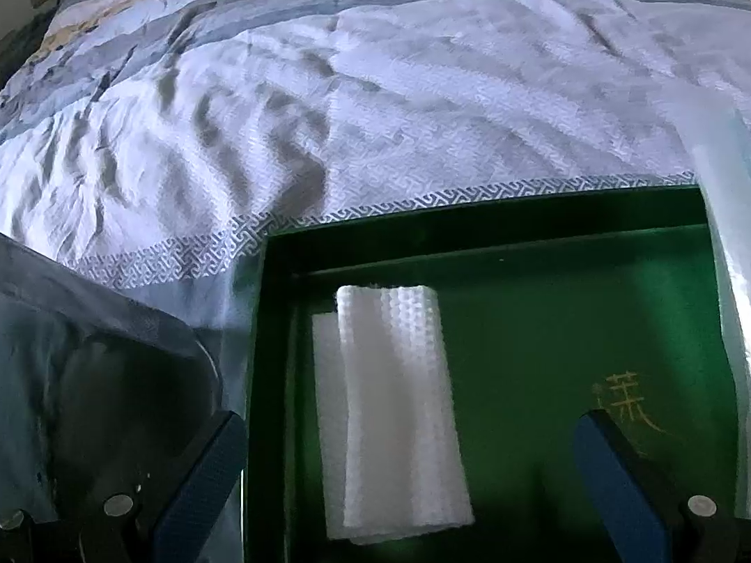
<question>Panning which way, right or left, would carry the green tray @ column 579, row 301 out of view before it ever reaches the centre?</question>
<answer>Left.</answer>
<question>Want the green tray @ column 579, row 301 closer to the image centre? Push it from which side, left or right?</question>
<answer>Right.</answer>
